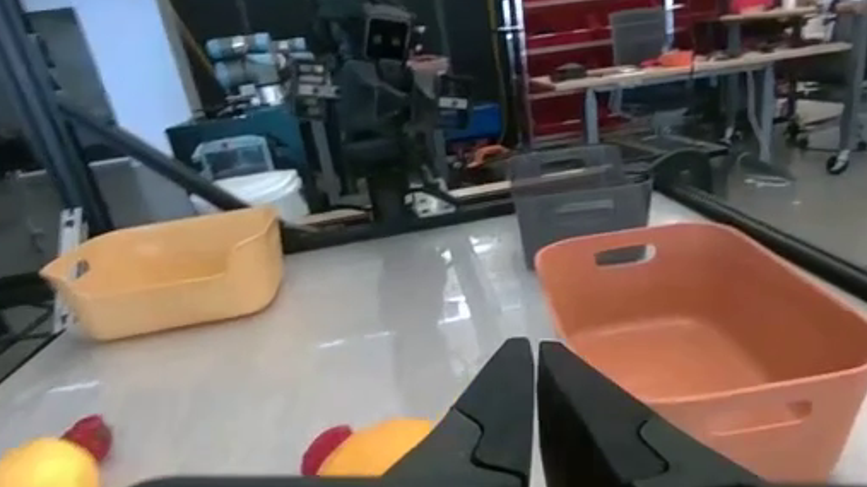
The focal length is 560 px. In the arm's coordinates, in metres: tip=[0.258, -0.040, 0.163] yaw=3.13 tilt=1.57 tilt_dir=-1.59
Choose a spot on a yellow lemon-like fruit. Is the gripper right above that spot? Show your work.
Yellow lemon-like fruit: pixel (41, 484)
Spot straight below the gripper: below the image
Error right in the image ≈ -0.272 m
Error up in the image ≈ 0.138 m
Image right, in the arm's axes = (cos(yaw), sin(yaw)) = (cos(3.13), sin(3.13)) = (-1.000, 0.012)
Image up, in the arm's axes = (-sin(yaw), cos(yaw)) = (-0.012, -1.000)
Move = error right × image right + error up × image up = -0.272 × (-1.000, 0.012) + 0.138 × (-0.012, -1.000) = (0.270, -0.141) m
Goal = tip + move = (0.258, -0.040) + (0.270, -0.141) = (0.528, -0.181) m
Distance to move = √(0.270² + (-0.141)²) = 0.305 m
Lined up (within 0.02 m)? 0.305 ≥ 0.02, so no
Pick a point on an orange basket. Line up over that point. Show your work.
Orange basket: pixel (698, 322)
Spot straight below the gripper: below the image
Error right in the image ≈ 0.128 m
Error up in the image ≈ 0.289 m
Image right, in the arm's axes = (cos(yaw), sin(yaw)) = (cos(3.13), sin(3.13)) = (-1.000, 0.012)
Image up, in the arm's axes = (-sin(yaw), cos(yaw)) = (-0.012, -1.000)
Move = error right × image right + error up × image up = 0.128 × (-1.000, 0.012) + 0.289 × (-0.012, -1.000) = (-0.131, -0.287) m
Goal = tip + move = (0.258, -0.040) + (-0.131, -0.287) = (0.127, -0.327) m
Distance to move = √((-0.131)² + (-0.287)²) = 0.315 m
Lined up before moving (within 0.02 m)? 0.315 ≥ 0.02, so no
